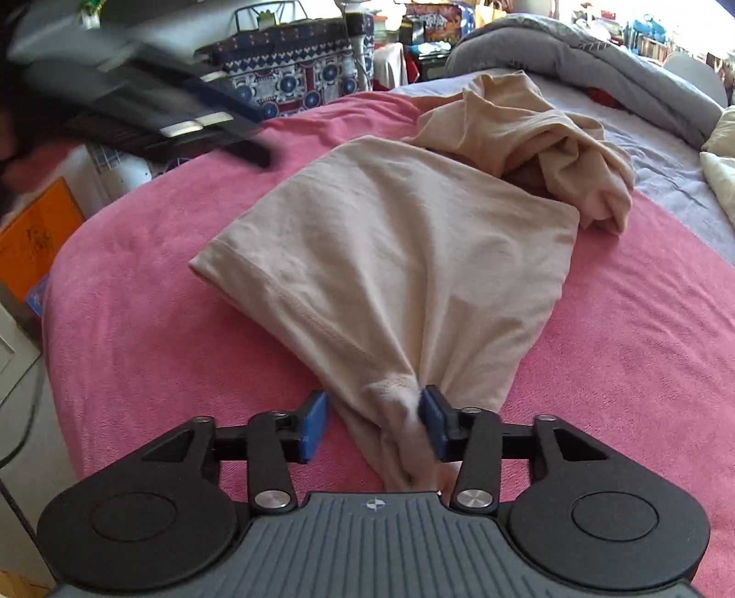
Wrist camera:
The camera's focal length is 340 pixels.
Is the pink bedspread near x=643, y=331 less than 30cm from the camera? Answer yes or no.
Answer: Yes
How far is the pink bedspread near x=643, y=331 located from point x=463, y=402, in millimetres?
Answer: ~165mm
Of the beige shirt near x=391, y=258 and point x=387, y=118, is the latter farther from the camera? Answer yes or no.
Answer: Yes
